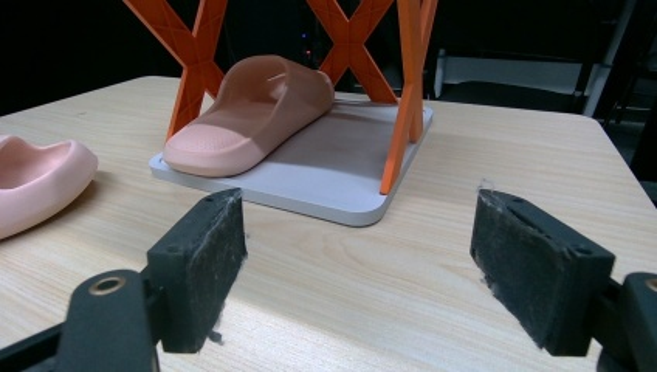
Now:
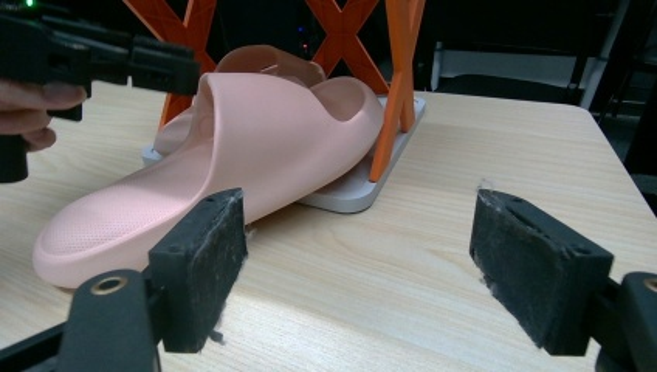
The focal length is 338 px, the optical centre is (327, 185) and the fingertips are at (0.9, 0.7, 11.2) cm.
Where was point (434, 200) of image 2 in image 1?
[445, 213]
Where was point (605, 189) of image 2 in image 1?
[615, 202]
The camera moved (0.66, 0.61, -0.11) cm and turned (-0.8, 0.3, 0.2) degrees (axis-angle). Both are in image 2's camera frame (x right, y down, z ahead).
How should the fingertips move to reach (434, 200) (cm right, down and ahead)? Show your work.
Match in image 1: (445, 213)
Lens distortion: small
Without the rotation = (445, 213) rotated by (0.8, -0.3, -0.2) degrees = (443, 208)
Shift in x = 443 - 434 = 9 px, too small to triangulate
Depth by eye ~ 26.7 cm
Right of the camera = (x - centre x) * depth / focal length = (434 - 327) * 26.7 / 338 = 8.5 cm
Down from the camera = (y - centre y) * depth / focal length = (200 - 185) * 26.7 / 338 = 1.2 cm
Offset = (right, down, depth) - fingertips = (8.5, 1.2, 26.7) - (0.9, 0.7, 11.2) = (7.6, 0.5, 15.5) cm
Would the fingertips close on that exact spot? no
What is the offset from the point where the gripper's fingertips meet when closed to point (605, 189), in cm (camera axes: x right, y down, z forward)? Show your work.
Match in image 1: (615, 202)
Lens distortion: small
Without the rotation = (615, 202) rotated by (0.8, -0.3, -0.2) degrees = (612, 196)
Shift in x = 612 - 605 = 7 px, too small to triangulate
Depth by eye ~ 27.2 cm
Right of the camera ~ 22.6 cm
Down from the camera ~ 0.3 cm
Offset = (right, down, depth) - fingertips = (22.6, 0.3, 27.2) - (0.9, 0.7, 11.2) = (21.7, -0.4, 16.0) cm
Would the fingertips close on that exact spot? no
